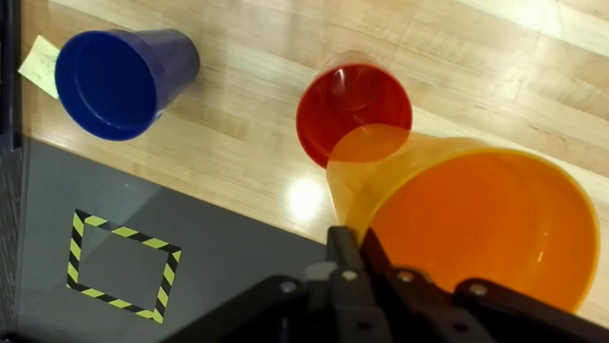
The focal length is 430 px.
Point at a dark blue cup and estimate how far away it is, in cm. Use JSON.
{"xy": [136, 83], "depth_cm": 43.8}
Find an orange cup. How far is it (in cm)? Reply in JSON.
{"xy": [482, 223], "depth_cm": 20.9}
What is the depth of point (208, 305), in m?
1.928
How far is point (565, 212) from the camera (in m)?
0.171
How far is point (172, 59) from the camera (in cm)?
39.1
